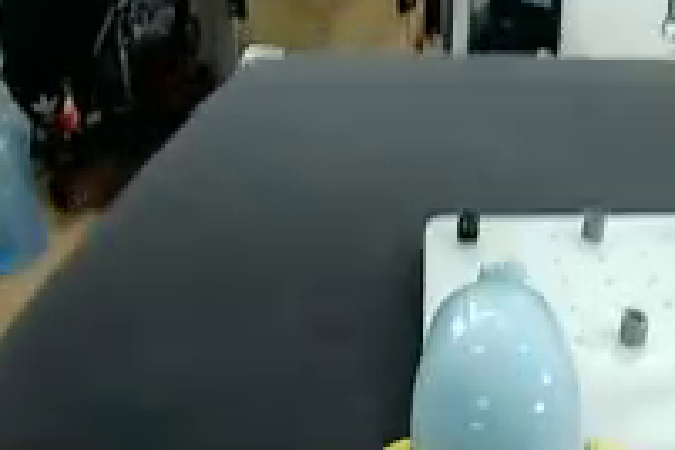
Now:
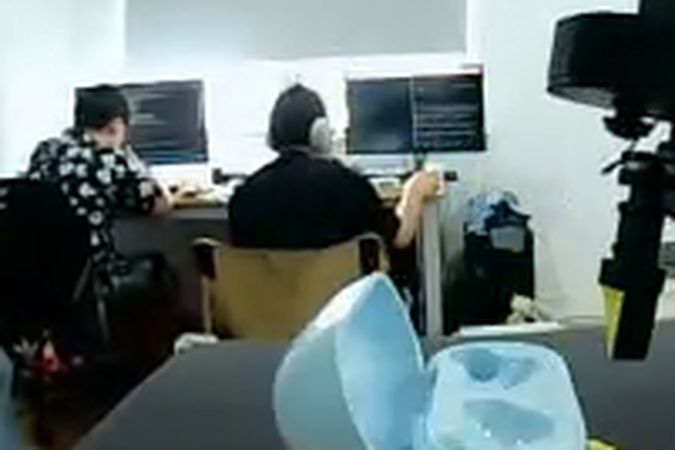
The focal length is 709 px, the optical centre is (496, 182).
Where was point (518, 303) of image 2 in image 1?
[543, 58]
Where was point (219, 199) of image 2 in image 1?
out of view
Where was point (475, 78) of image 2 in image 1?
out of view
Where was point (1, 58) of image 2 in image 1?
out of view
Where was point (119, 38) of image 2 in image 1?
out of view
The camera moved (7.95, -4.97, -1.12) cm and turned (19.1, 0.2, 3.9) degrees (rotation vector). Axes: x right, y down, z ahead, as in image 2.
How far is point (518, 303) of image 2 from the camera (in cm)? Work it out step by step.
Match in image 1: (543, 58)
Lens distortion: small
Without the rotation = (543, 58) rotated by (-19.1, -0.2, -3.9) degrees = (540, 294)
Shift in x = 540 − 518 = 22 px
Pixels from centre = 540 − 496 = 44 px
Depth = (focal length × move right − pixels from centre × move ahead) ÷ shift = (709 × 7.95 − 44 × (-1.12)) ÷ 22 = (5636.55 − (-49.28)) ÷ 22 = 5685.83 ÷ 22 = 258.4 cm
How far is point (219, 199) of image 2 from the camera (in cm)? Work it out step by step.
Match in image 1: out of view, so can't triangulate
Depth ≈ 223.6 cm
